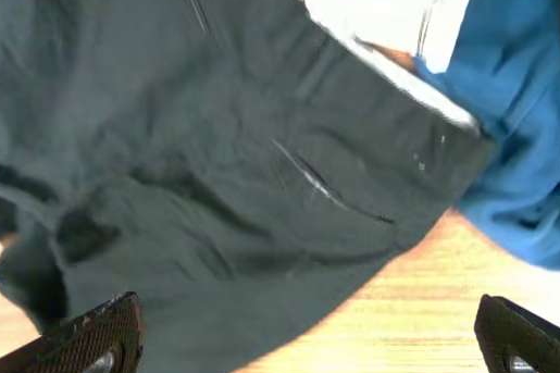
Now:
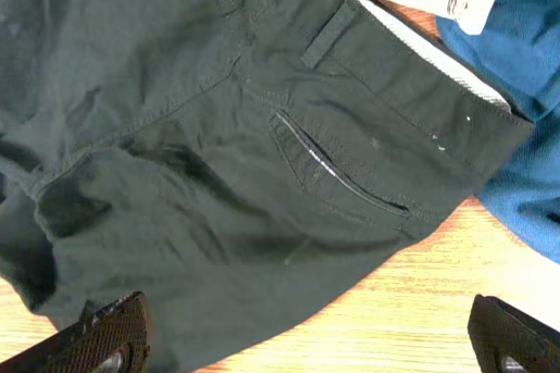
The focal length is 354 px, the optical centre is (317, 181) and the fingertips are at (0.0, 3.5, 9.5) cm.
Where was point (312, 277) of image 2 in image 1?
[312, 288]
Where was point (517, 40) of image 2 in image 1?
[480, 71]
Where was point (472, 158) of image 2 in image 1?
[448, 174]
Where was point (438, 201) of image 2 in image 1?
[422, 214]
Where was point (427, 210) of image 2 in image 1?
[413, 222]
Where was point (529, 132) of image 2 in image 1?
[496, 149]
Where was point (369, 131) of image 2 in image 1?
[356, 153]
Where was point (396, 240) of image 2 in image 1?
[387, 251]
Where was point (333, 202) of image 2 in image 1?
[328, 219]
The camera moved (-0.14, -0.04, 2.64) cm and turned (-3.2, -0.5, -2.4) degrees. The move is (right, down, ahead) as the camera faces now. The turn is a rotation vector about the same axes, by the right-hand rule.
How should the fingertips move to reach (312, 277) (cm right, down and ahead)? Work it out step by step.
Same point in image 1: (312, 288)
Lens distortion: small, but the shift is too small to rely on once the turn is undone
Depth ≈ 28.7 cm
Right of the camera = (x - centre x) × depth / focal length = (312 - 317) × 28.7 / 354 = -0.4 cm
Down from the camera = (y - centre y) × depth / focal length = (277 - 181) × 28.7 / 354 = 7.8 cm
Offset = (right, down, depth) - fingertips = (-0.4, 7.8, 28.7) - (0.0, 3.5, 9.5) = (-0.4, 4.3, 19.2) cm
Between the fingers? no
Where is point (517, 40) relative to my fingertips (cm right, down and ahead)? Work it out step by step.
Same point in image 1: (480, 71)
Lens distortion: small
Without the rotation = (480, 71) rotated by (3.2, 0.5, 2.4) degrees = (492, 56)
Shift in x = 492 - 517 = -25 px
Pixels from centre = 492 - 317 = 175 px
Depth = (focal length × move right - pixels from centre × move ahead) / shift = (354 × (-0.14) - 175 × 2.64) / (-25) = (-49.56 - 462) / (-25) = -511.56 / (-25) = 20.5 cm
Right of the camera ≈ 11.7 cm
Down from the camera ≈ -8.3 cm
Offset = (right, down, depth) - fingertips = (11.7, -8.3, 20.5) - (0.0, 3.5, 9.5) = (11.7, -11.8, 11.0) cm
Between the fingers? no
